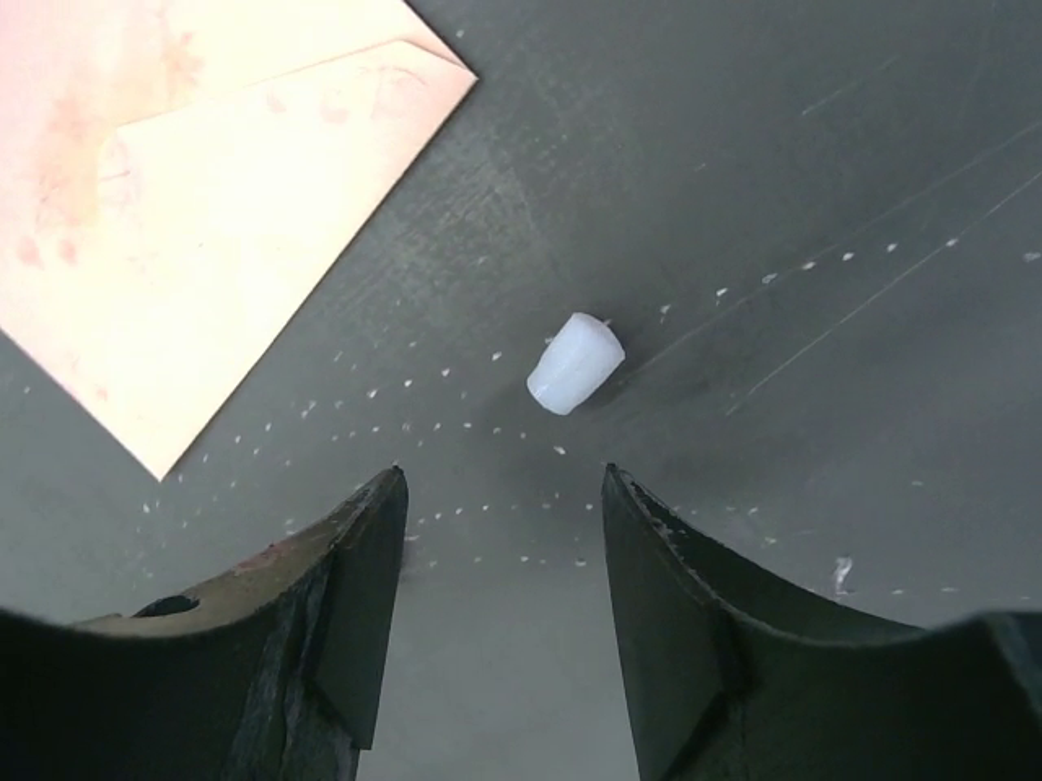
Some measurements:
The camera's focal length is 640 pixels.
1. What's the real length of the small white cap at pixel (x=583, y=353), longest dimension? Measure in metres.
0.024 metres
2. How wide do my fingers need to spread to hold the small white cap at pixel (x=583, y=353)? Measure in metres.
0.015 metres
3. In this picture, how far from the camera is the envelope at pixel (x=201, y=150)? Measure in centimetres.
16.5 centimetres
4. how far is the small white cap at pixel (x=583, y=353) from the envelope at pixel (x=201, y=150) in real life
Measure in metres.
0.113 metres
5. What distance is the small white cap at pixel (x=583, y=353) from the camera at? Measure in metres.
0.149 metres
